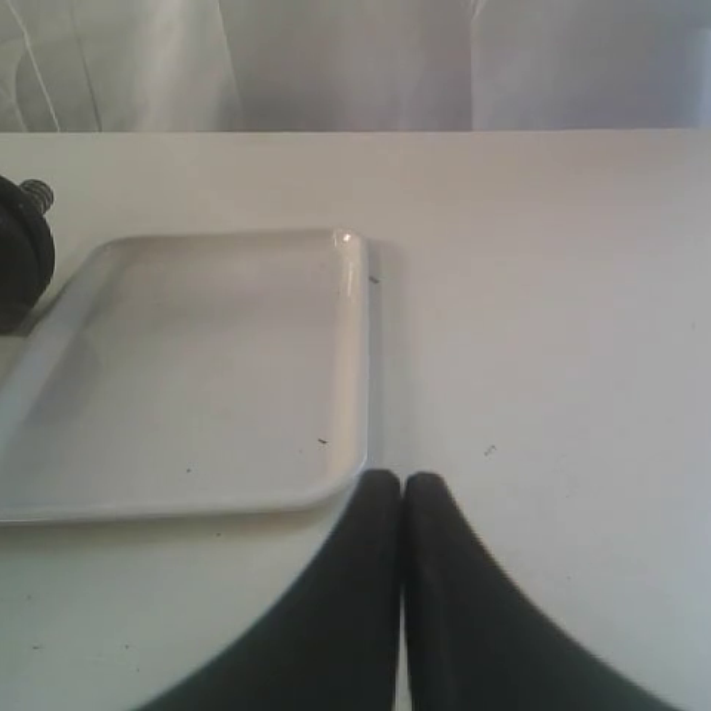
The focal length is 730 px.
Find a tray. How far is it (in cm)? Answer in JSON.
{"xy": [178, 385], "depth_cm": 42.4}
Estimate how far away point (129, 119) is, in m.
0.849
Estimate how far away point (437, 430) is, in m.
0.384
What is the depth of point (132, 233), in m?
0.599
